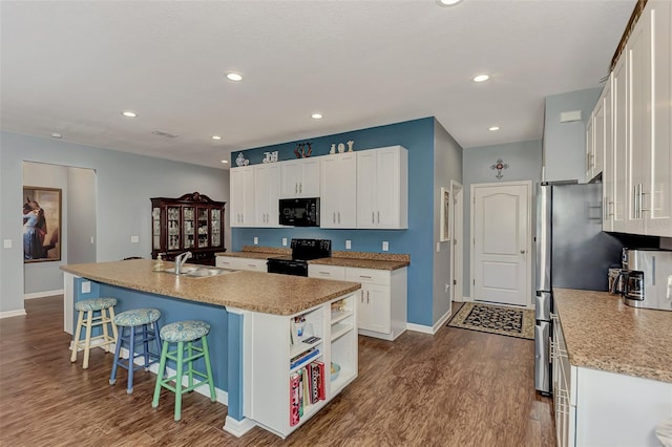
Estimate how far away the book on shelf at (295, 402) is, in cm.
220.4
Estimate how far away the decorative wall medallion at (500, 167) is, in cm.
553.9
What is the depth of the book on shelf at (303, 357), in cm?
231.6
